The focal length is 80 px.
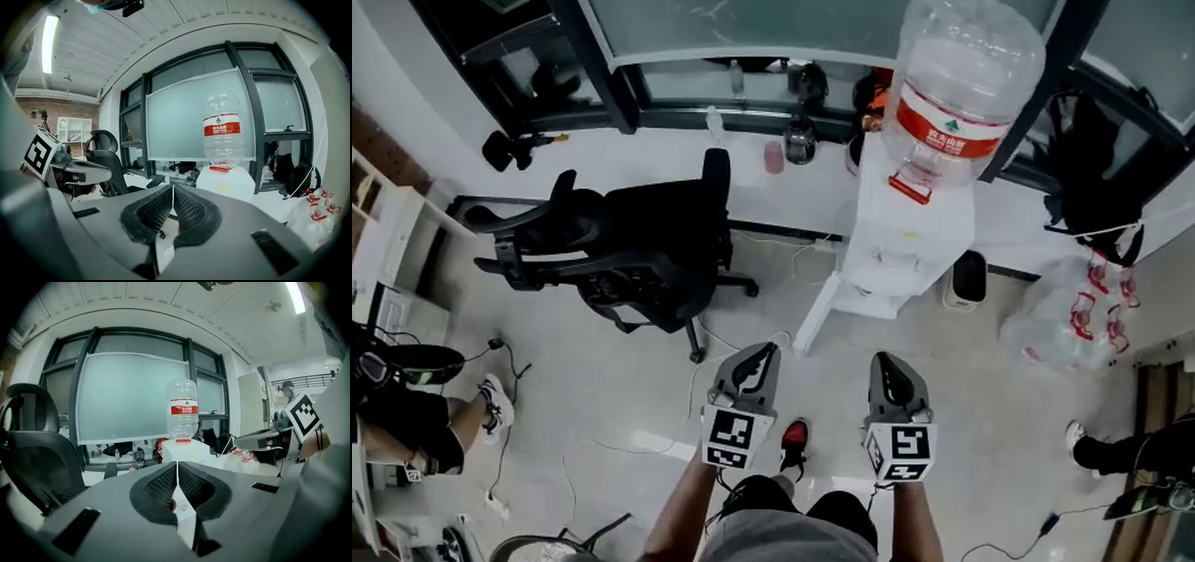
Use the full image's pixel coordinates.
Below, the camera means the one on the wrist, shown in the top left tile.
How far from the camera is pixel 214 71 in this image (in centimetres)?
86.1

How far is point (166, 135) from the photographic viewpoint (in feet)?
4.102

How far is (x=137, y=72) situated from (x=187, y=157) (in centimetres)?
187.5

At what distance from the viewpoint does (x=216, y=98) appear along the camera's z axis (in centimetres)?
37.1

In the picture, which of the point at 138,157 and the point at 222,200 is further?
the point at 138,157

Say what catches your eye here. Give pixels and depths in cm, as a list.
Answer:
- dispenser [230, 183]: 31.8 cm

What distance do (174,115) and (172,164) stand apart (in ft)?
2.568

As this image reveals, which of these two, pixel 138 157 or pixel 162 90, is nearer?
pixel 162 90

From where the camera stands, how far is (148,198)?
68 millimetres

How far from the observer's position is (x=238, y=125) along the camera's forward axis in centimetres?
33.8

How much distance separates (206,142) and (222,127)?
130mm

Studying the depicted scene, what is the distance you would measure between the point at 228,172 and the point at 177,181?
93.0 cm

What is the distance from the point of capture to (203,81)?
948mm

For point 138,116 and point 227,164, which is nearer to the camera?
point 227,164

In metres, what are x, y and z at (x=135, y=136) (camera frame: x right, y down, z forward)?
(-0.850, -0.132, 1.660)

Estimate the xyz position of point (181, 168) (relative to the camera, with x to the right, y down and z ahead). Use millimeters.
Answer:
(98, 427, 1353)

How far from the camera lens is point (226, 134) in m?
0.351

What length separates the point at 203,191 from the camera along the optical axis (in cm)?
8.1
